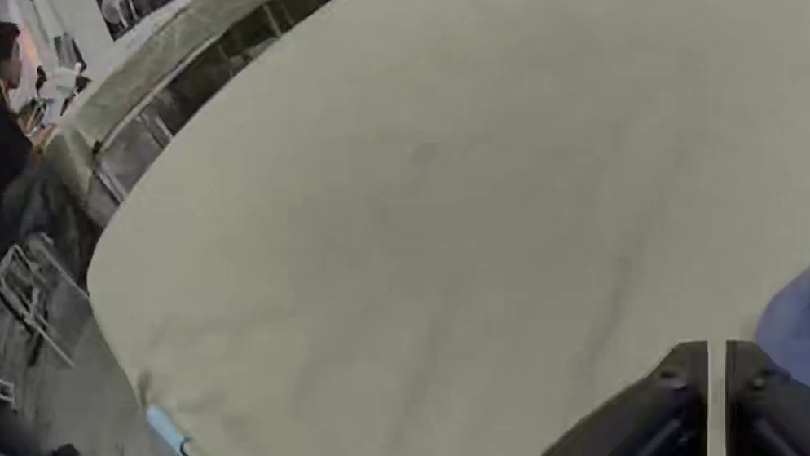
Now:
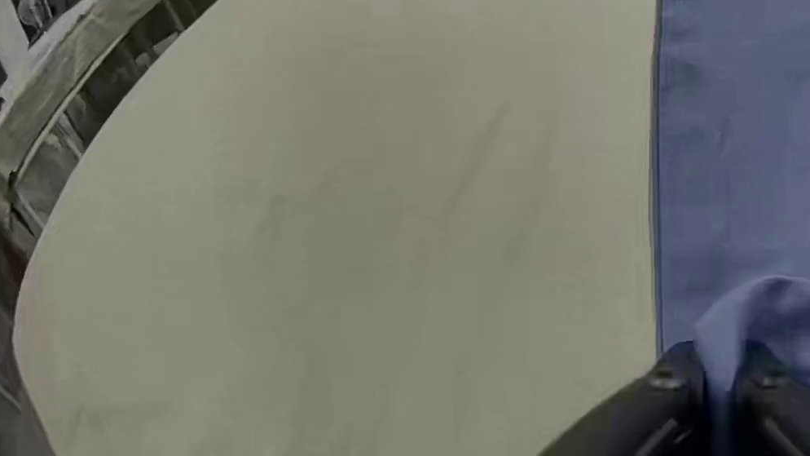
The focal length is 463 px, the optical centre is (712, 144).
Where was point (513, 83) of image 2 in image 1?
[669, 54]
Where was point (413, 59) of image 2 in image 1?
[567, 37]
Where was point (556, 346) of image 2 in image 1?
[734, 240]
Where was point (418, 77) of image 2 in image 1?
[575, 50]
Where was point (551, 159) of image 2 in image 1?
[713, 107]
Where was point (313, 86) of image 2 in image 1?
[465, 57]
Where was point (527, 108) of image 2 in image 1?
[685, 72]
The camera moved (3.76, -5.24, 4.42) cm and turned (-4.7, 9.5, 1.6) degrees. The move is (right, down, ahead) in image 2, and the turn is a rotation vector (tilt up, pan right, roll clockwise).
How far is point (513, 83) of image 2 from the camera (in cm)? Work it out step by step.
In image 1: (669, 54)
Lens distortion: too large to triangulate
Depth by eye: about 27.5 cm
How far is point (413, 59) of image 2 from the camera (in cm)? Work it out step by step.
In image 1: (567, 37)
Lens distortion: too large to triangulate
Depth by eye: about 29.5 cm
